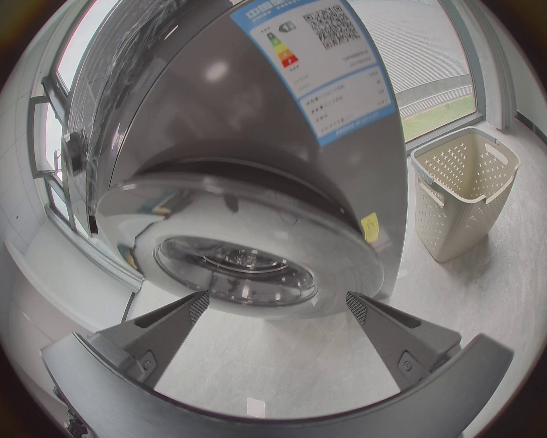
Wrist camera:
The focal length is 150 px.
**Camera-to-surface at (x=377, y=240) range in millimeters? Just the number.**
177

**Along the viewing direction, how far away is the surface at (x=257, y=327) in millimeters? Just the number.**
650

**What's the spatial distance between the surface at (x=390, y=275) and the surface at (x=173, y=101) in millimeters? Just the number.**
436

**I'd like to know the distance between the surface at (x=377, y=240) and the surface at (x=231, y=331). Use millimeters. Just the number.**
906

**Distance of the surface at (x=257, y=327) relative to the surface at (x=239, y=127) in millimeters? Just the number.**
834

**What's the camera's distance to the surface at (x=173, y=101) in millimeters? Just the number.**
76

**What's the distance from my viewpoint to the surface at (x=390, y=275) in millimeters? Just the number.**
263

